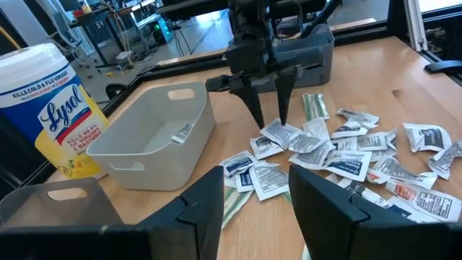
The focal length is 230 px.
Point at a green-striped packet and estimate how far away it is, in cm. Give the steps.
Pixel: (315, 107)
Endpoints: (305, 108), (324, 105)
Size in pixels = √((324 - 305)² + (108 - 105)²) = 19 px
Physical size ≈ 3.3 cm
Distance from the camera = focal length · physical size / size in pixels = 230 · 3.3 / 19 = 39.9 cm
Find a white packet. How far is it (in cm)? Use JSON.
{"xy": [429, 137], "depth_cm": 28.5}
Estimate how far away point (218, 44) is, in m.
3.11
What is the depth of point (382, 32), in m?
0.56
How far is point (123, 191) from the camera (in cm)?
35.7
